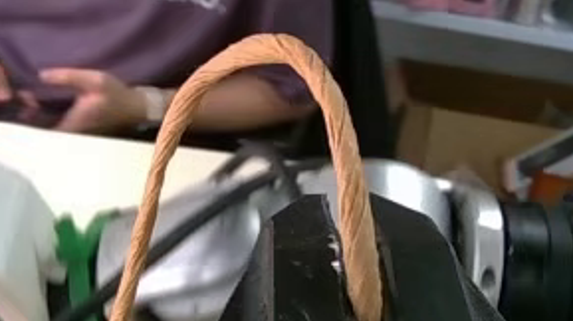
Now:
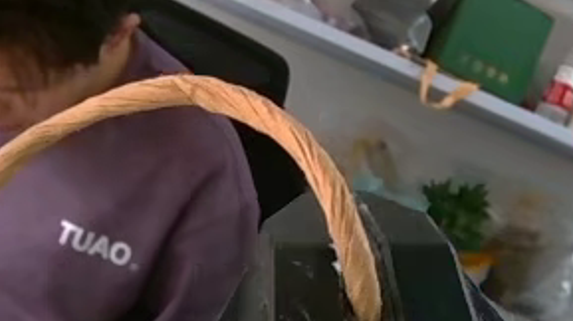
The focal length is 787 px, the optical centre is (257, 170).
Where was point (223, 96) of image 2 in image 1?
moved
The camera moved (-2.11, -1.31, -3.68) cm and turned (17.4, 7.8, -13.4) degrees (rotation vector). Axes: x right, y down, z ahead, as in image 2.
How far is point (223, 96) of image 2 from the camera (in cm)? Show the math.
Match in image 1: it moved, so can't triangulate
Depth ≈ 9.5 cm
